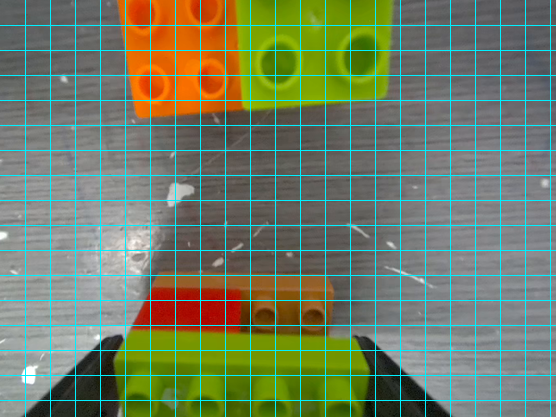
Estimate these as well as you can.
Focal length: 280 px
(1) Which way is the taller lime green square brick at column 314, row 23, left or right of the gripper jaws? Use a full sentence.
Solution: With respect to the fingers, the taller lime green square brick at column 314, row 23 is located on the right.
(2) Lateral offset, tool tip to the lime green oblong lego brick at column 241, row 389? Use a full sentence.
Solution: I need to move sideways to line up with the lime green oblong lego brick at column 241, row 389, and the move is 1 mm left.
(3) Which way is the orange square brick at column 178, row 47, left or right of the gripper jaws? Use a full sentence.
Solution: Compared with the jaws, the orange square brick at column 178, row 47 is off to the left.
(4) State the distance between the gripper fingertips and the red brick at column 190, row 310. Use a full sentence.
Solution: From the fingertips, the distance to the red brick at column 190, row 310 comes to 26 mm.
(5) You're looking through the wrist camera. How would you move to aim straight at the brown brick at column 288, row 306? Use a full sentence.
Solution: The lateral and vertical move bringing the gripper in line with the brown brick at column 288, row 306 is 14 mm right and 13 mm up.
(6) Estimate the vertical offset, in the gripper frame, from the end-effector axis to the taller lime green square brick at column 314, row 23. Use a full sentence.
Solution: Seen from the wrist camera, the taller lime green square brick at column 314, row 23 sits off the gripper axis vertically, at 91 mm up.
